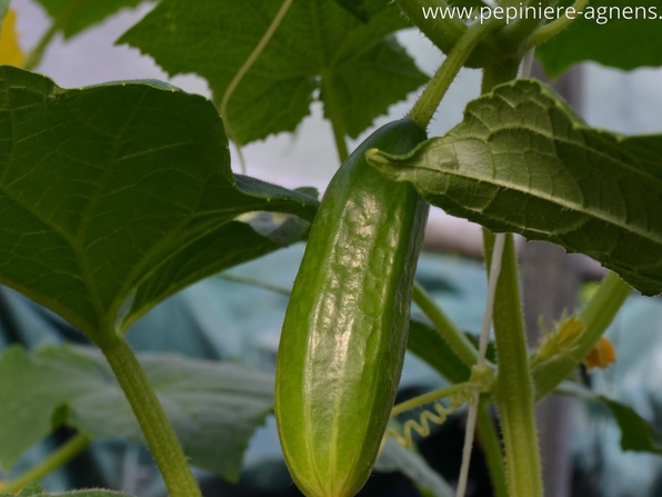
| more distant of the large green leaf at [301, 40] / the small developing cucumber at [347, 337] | The large green leaf. |
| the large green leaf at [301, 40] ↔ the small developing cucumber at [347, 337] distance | 234 millimetres. |
